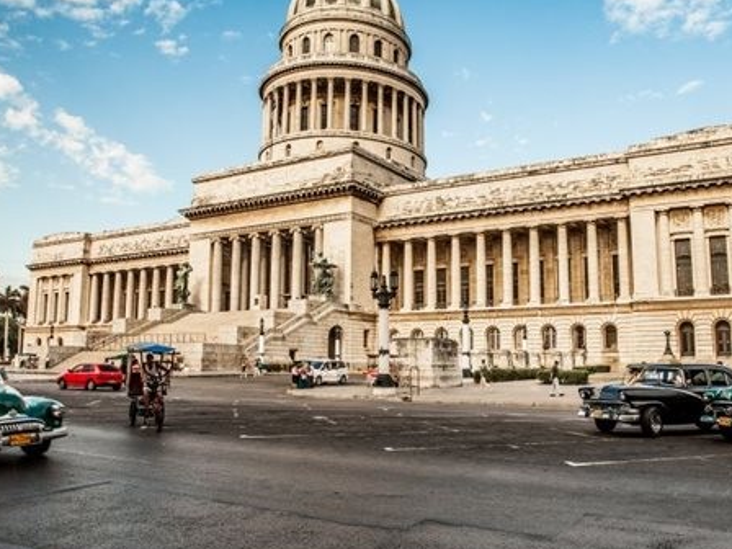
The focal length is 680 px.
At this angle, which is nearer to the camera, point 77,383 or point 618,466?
point 618,466

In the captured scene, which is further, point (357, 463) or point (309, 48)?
point (309, 48)

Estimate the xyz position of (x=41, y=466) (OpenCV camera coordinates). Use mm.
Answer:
(-4877, 2913, 10783)

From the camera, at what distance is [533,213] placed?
56.8 metres

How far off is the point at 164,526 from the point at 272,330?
43.9m

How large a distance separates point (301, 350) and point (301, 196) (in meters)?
16.9

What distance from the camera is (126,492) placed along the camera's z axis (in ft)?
28.3

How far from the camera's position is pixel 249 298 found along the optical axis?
6407 centimetres

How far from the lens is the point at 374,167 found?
65287mm

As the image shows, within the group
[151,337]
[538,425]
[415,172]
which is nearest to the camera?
[538,425]

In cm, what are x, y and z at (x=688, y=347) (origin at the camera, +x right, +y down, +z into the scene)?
(2306, 516, 4647)

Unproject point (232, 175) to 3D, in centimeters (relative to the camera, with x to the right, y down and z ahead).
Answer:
(-1273, -965, 6755)

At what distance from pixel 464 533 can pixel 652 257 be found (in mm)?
46820

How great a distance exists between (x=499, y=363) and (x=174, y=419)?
36.2 meters

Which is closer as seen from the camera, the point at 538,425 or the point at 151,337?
the point at 538,425

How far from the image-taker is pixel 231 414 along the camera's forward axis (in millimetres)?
21286

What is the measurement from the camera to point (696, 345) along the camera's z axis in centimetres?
4588

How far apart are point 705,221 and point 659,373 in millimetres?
35807

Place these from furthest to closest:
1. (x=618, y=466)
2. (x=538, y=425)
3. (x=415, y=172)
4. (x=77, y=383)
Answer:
(x=415, y=172), (x=77, y=383), (x=538, y=425), (x=618, y=466)

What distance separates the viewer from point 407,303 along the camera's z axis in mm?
62323

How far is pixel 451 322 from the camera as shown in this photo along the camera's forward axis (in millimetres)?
59277

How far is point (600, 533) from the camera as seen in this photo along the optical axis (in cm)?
626

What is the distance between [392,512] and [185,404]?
19735mm
